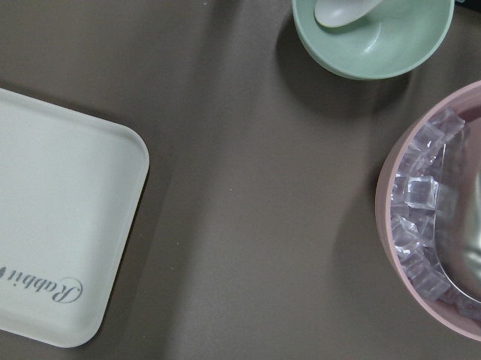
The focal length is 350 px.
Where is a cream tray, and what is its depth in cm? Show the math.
Location: (52, 225)
Endpoints: (12, 332), (79, 113)
Apparent span = √((79 - 12)² + (332 - 113)²) = 229 px
Physical span ≈ 22.7 cm
Distance = focal length × physical span / apparent span = 350 × 22.7 / 229 = 34.7 cm
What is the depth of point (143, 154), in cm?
34.1
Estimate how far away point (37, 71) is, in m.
0.342
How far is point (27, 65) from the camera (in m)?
0.342
